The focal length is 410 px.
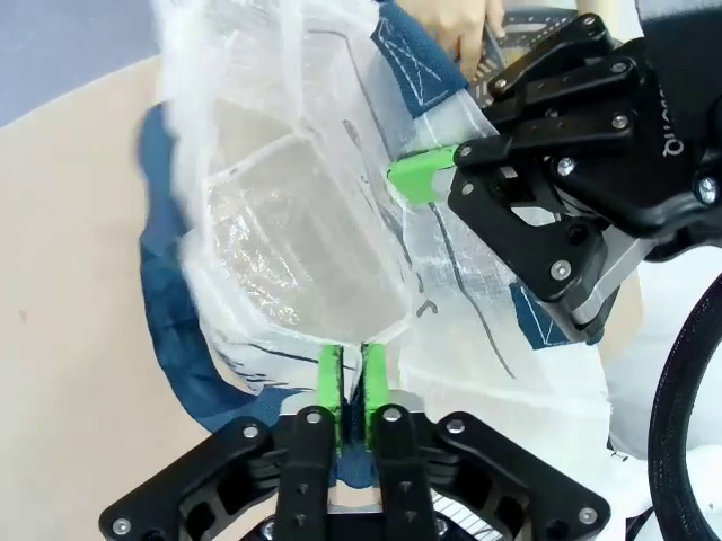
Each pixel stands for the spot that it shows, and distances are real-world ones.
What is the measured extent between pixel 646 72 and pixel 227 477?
16.7 centimetres

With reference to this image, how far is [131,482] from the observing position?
347mm

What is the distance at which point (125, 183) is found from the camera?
1.112ft

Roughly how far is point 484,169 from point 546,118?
0.029m

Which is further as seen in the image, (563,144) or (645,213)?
(563,144)

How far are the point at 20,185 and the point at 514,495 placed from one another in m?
0.454

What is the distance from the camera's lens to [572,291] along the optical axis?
9.7 cm

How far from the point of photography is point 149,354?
0.354 meters

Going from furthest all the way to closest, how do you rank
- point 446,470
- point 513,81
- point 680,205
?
point 513,81 → point 446,470 → point 680,205

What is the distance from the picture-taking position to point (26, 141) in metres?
0.296

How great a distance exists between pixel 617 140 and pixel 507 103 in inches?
2.20

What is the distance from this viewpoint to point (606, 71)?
0.335ft

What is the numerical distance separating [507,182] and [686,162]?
67mm

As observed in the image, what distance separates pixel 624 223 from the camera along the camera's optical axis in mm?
90

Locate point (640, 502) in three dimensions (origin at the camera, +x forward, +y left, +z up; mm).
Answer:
(487, -465, -376)

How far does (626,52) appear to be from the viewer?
101mm

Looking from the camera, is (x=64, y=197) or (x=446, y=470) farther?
(x=64, y=197)

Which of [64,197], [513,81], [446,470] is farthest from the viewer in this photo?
[64,197]

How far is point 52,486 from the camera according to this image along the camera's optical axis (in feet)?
1.025

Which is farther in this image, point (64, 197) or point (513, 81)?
point (64, 197)

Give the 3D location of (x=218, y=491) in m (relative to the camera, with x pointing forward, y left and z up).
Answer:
(0.087, 0.035, -0.053)

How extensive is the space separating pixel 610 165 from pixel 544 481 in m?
0.085

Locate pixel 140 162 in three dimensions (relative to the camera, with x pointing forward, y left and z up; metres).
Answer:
(0.342, 0.211, 0.108)
